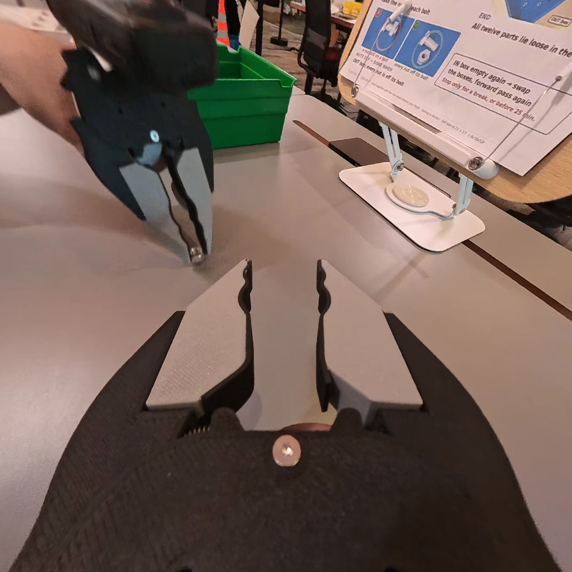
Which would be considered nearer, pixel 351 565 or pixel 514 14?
pixel 351 565

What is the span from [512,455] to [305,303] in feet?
0.70

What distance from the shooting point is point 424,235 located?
1.184 feet

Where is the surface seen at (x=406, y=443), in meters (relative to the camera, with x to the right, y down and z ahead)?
(0.027, 0.036, 0.055)

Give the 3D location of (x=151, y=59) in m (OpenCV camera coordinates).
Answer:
(-0.058, -0.097, 0.103)

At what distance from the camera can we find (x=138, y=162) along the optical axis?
0.19 metres

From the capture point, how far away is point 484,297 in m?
0.31

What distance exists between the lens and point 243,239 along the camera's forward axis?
30.4 centimetres

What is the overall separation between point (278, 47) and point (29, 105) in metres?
6.37

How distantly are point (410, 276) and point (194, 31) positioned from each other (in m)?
0.30

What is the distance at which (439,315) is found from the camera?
27.7cm

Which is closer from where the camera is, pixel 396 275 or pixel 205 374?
pixel 205 374

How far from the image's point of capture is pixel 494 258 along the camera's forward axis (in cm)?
35.9

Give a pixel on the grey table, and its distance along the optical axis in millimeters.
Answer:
[308, 190], 396 millimeters

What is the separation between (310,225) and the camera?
34.0 centimetres

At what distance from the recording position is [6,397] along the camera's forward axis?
17.1cm

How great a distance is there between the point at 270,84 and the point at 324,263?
1.357 feet

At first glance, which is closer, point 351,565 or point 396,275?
point 351,565
